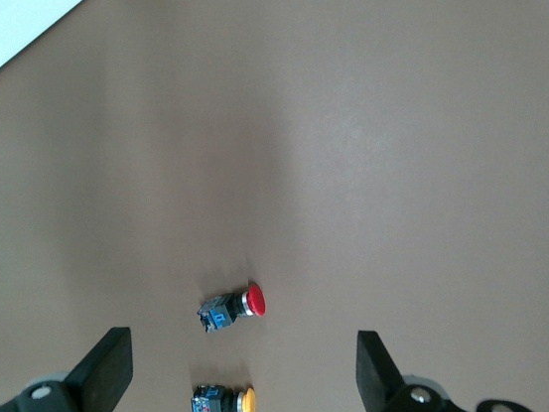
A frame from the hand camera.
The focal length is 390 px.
Find the distance between the surface at (x=197, y=322) and the camera.
512 millimeters
Taking depth into account, what's the distance between the surface at (x=483, y=246) and the surface at (x=365, y=227)?
145 millimeters
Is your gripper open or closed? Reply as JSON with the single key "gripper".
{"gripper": "open"}
what depth is the red-capped button seen at (x=237, y=307) at
472 millimeters
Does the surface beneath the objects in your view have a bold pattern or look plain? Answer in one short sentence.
The surface looks plain, with only soft shadows and faint reflections on it.
I want to know how far the red-capped button seen at (x=237, y=307) is from the yellow-capped button seen at (x=222, y=405).
143 millimeters
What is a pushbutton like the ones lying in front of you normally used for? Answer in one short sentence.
It is pressed to switch an electrical circuit or device on or off.
